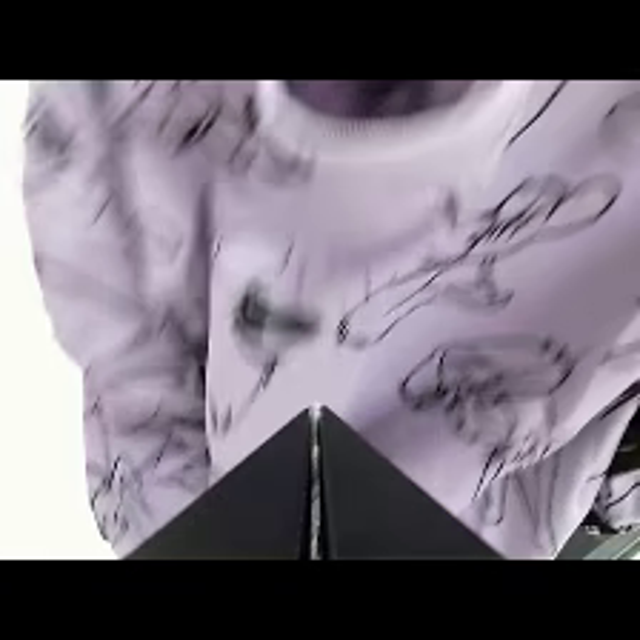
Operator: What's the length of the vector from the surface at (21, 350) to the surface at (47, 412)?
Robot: 0.059 m.
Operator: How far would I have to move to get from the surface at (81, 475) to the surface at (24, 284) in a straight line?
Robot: 0.172 m.
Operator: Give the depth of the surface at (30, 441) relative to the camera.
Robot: 0.543 m.
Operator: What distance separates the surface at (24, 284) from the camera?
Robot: 0.588 m.
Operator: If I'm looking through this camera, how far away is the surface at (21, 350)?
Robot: 0.574 m.
